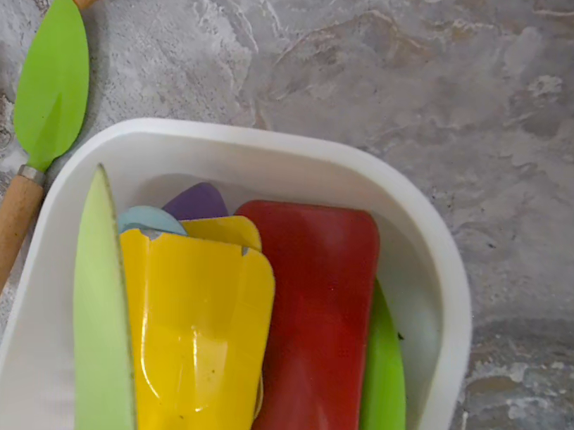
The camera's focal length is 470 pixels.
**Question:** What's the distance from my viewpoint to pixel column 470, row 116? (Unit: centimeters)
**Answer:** 20.9cm.

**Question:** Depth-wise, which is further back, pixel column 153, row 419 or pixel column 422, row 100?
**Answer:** Pixel column 422, row 100.

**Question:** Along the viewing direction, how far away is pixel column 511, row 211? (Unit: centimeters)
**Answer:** 19.8cm.

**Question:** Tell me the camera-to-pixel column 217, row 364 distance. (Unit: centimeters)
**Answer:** 18.0cm.

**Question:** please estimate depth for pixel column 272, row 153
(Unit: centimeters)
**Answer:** 16.2cm.

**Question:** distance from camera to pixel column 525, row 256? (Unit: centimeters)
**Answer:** 19.4cm.

